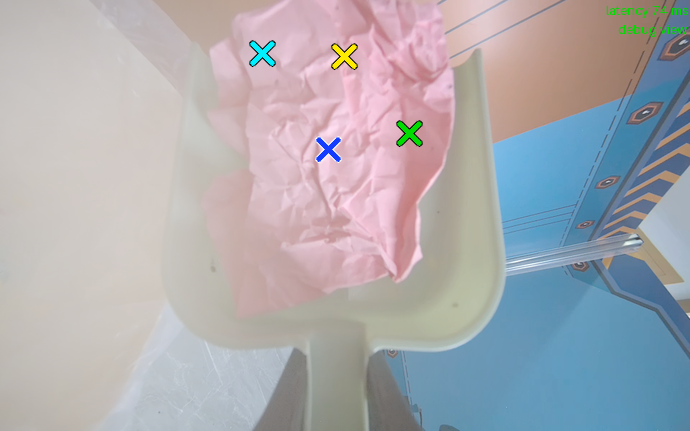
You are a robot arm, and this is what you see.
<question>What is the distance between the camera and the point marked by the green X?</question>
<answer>82 mm</answer>
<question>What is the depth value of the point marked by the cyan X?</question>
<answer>76 mm</answer>
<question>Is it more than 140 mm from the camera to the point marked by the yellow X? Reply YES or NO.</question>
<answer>NO</answer>
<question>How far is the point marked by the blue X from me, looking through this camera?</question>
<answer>75 mm</answer>
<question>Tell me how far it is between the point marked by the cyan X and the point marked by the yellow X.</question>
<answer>26 mm</answer>
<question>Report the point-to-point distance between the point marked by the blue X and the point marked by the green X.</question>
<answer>29 mm</answer>
